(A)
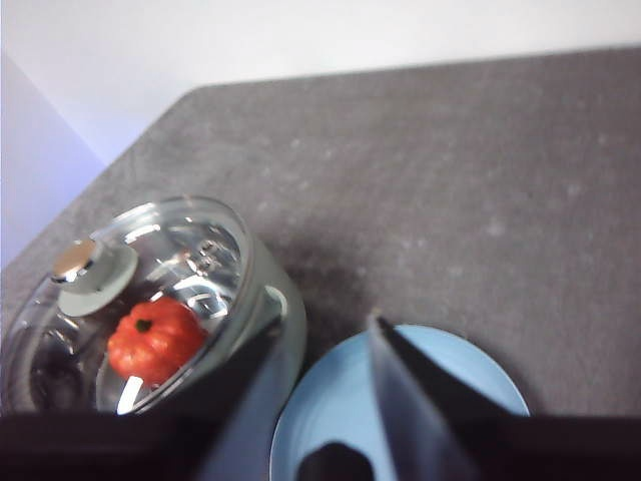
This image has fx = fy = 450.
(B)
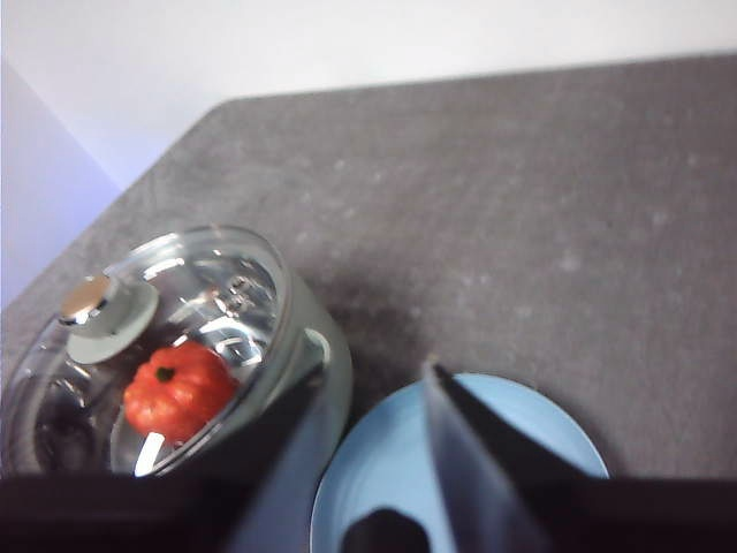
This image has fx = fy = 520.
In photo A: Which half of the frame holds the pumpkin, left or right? left
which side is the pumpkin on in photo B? left
